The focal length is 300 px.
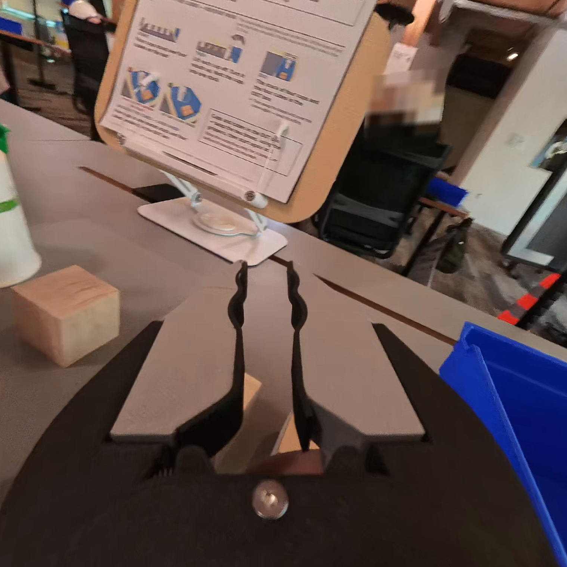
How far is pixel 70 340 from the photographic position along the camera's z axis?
0.707ft

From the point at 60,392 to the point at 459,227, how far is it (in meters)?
2.28

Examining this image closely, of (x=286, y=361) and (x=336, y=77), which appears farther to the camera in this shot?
(x=336, y=77)

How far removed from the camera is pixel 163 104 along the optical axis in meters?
0.38

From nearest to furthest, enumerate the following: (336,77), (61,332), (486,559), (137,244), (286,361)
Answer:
(486,559) → (61,332) → (286,361) → (336,77) → (137,244)

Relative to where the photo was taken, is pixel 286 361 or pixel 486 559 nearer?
pixel 486 559

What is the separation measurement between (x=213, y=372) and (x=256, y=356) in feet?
0.75

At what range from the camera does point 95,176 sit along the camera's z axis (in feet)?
1.80

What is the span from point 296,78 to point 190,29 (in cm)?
15.1

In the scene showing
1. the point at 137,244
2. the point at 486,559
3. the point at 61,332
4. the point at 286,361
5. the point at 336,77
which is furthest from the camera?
the point at 137,244

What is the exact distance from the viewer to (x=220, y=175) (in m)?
0.37

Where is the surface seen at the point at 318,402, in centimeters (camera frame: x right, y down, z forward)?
(0.8, 2.8, 7.0)

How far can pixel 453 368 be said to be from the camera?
0.26 metres

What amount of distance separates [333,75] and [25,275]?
0.38 metres

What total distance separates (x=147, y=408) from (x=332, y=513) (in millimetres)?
44

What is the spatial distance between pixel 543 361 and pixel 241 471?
10.26 inches

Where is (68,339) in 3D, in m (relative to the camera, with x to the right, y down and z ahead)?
(-0.159, 0.041, 0.213)

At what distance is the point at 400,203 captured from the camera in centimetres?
167.1

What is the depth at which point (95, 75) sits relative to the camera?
2.39 metres

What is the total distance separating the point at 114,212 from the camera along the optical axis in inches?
18.08

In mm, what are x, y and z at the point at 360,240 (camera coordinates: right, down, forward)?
(447, -253, 1834)

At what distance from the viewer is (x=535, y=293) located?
153.5cm
